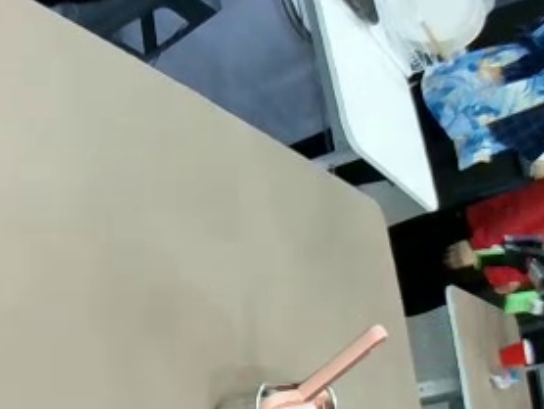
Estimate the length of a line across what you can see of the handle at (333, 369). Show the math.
Real size ≈ 10.4 cm
Opposite edges: (302, 395), (383, 329)
Size in pixels = √((383 - 302)² + (395 - 329)²) = 104 px
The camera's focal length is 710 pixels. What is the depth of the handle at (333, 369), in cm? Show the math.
Distance = focal length × real size / size in pixels = 710 × 10.4 / 104 = 71.0 cm
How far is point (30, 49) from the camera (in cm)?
59.0
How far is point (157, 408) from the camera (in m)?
0.61
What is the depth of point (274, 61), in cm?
319.0
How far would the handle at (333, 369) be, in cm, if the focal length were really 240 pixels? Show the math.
Distance = focal length × real size / size in pixels = 240 × 10.4 / 104 = 24.0 cm
